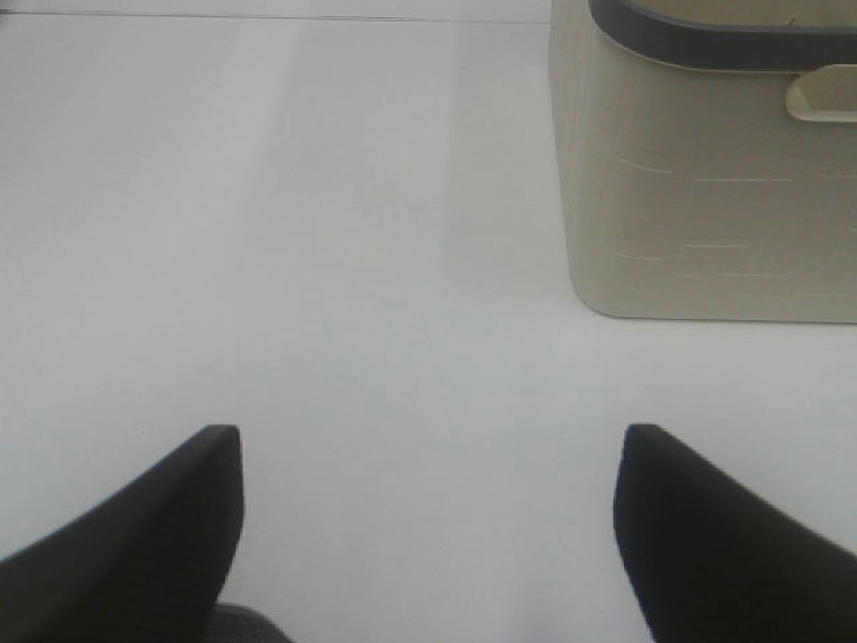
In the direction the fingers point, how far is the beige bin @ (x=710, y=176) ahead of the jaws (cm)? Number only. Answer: 23.2
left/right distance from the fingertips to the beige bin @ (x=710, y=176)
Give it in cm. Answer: right: 14.5
